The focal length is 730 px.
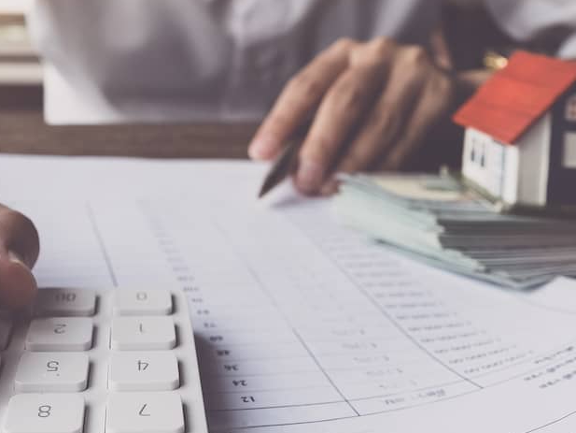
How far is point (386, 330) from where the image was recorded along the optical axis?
0.99 ft

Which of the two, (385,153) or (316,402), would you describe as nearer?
(316,402)

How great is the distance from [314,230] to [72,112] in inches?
22.5

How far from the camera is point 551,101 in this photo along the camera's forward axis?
0.39 metres

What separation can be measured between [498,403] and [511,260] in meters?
0.15

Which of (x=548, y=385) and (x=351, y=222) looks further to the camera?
(x=351, y=222)

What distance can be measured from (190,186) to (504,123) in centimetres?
21

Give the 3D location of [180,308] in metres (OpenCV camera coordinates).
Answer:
(-0.04, 0.03, 0.27)

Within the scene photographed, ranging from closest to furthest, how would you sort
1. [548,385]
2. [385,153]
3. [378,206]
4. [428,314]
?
[548,385], [428,314], [378,206], [385,153]

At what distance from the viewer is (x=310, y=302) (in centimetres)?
33

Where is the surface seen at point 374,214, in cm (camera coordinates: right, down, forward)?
(5, 0, 43)

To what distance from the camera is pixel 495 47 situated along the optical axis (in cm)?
170

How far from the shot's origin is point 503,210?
400 mm

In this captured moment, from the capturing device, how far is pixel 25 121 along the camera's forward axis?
24.6 inches

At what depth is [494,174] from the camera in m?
0.42

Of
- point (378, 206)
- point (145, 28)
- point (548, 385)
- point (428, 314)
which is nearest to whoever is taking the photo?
point (548, 385)

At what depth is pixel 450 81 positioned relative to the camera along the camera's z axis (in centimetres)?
60

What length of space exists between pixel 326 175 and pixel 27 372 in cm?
34

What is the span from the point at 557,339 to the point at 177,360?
6.1 inches

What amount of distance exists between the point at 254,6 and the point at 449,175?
17.3 inches

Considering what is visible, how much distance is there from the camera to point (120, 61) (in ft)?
2.75

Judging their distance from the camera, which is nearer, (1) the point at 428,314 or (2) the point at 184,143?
(1) the point at 428,314

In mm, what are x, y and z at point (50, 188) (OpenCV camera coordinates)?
(-149, -18, 455)
